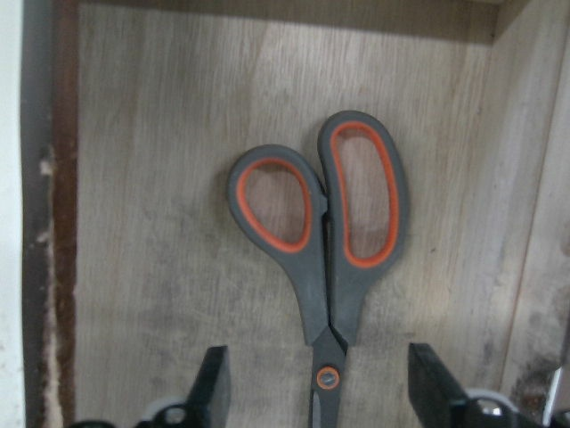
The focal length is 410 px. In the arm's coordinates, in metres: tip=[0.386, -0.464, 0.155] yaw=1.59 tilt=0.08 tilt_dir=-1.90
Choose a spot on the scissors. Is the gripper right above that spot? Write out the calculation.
Scissors: pixel (331, 278)
Where the gripper would land: (318, 339)
Gap right in the image: about 0.007 m
Gap up in the image: about 0.029 m
Image right, in the arm's axes = (cos(yaw), sin(yaw)) = (cos(1.59), sin(1.59)) = (-0.019, 1.000)
Image up, in the arm's axes = (-sin(yaw), cos(yaw)) = (-1.000, -0.019)
Move = gap right * image right + gap up * image up = 0.007 * (-0.019, 1.000) + 0.029 * (-1.000, -0.019) = (-0.029, 0.006) m
New position = tip + move = (0.386, -0.464) + (-0.029, 0.006) = (0.357, -0.458) m
Length of the move = sqrt((-0.029)^2 + 0.006^2) = 0.030 m
Lined up (within 0.02 m)? 0.030 >= 0.02, so no
